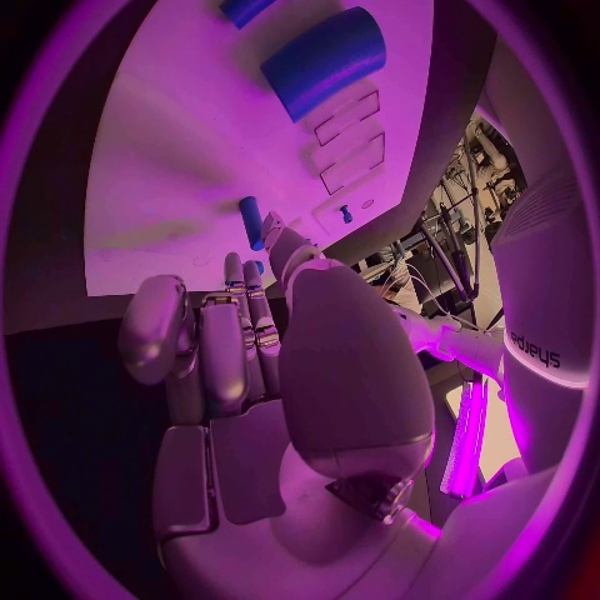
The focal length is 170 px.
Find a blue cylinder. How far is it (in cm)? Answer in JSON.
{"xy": [249, 206], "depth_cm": 13.9}
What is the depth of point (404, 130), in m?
0.129
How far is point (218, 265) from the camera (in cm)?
23.9
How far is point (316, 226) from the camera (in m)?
0.264
